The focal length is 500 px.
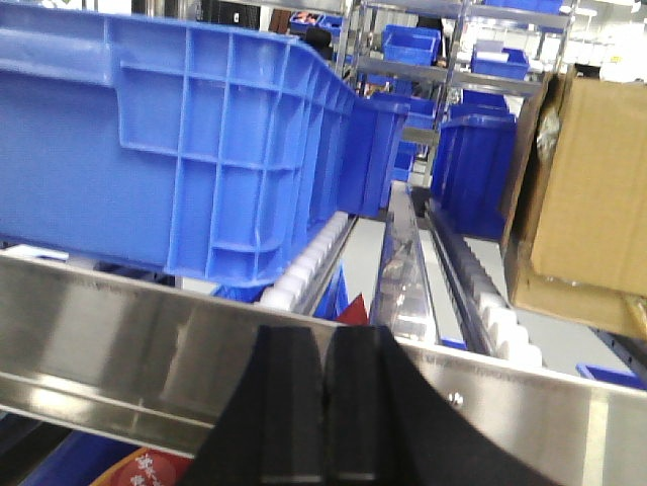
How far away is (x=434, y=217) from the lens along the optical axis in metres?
0.959

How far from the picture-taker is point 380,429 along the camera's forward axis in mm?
82

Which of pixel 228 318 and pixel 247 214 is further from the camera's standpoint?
pixel 247 214

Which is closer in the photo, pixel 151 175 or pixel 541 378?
pixel 541 378

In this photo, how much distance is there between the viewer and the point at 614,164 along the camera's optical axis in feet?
1.262

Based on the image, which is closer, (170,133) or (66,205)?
(170,133)

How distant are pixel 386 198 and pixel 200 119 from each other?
0.498 meters

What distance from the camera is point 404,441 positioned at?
0.074 m

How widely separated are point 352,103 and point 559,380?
475 millimetres

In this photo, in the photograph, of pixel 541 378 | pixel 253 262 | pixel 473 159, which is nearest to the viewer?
pixel 541 378

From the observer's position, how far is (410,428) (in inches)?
3.01

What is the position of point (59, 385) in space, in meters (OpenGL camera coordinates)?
(-0.143, -0.086, -0.273)

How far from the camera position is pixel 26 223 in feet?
1.145

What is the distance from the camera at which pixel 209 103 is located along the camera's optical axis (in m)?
0.312

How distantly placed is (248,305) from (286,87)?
14.1 cm

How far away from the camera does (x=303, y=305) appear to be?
384mm

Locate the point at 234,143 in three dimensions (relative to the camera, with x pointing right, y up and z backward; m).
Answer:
(-0.056, 0.053, -0.317)

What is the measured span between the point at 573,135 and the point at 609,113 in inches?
1.12

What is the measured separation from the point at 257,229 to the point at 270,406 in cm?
25.2

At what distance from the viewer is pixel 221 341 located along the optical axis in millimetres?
260

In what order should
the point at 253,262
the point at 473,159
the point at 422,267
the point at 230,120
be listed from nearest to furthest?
the point at 230,120, the point at 253,262, the point at 422,267, the point at 473,159

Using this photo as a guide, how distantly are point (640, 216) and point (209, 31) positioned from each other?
0.340 m

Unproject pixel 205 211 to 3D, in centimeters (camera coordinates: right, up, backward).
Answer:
(-7.7, 1.0, -33.0)
